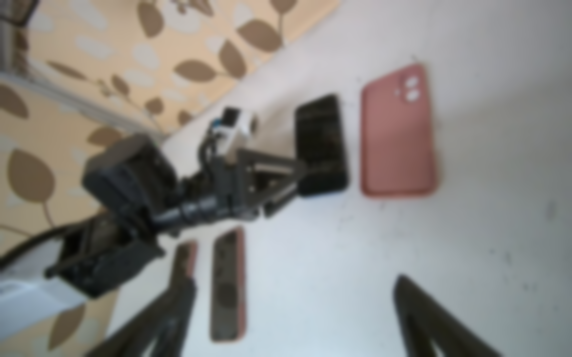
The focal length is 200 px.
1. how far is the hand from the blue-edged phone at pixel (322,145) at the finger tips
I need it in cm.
About 22.0 cm
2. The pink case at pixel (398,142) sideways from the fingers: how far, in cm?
12.1 cm to the right
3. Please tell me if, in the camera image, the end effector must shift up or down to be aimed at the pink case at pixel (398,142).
Up
